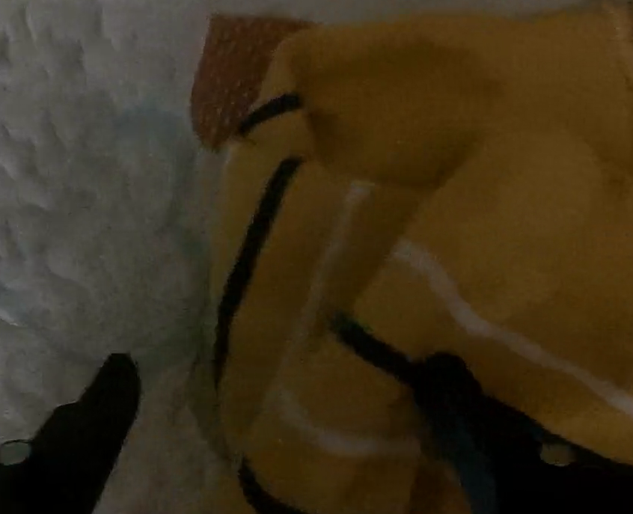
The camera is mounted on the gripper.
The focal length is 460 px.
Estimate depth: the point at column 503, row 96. 5.6 inches
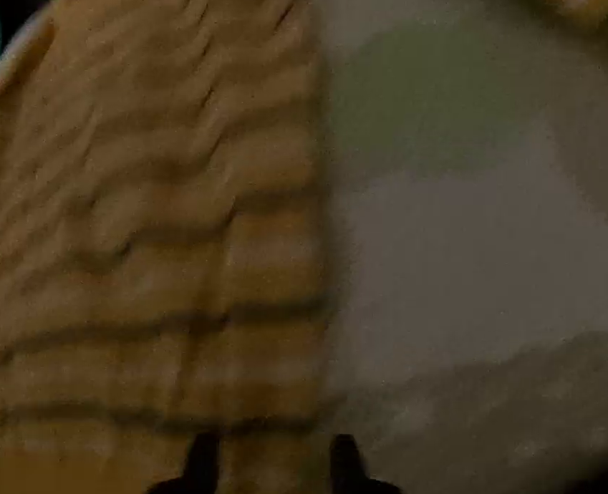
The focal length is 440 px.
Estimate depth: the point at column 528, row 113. 5.8 inches
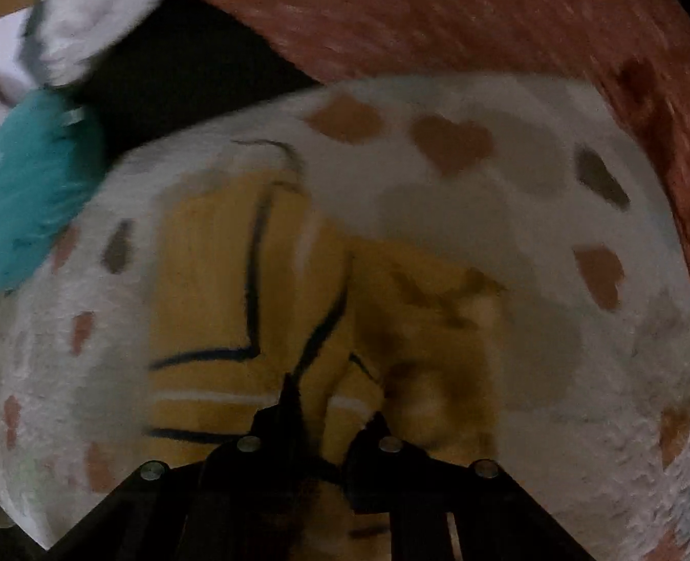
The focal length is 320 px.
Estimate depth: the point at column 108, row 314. 11.3 inches
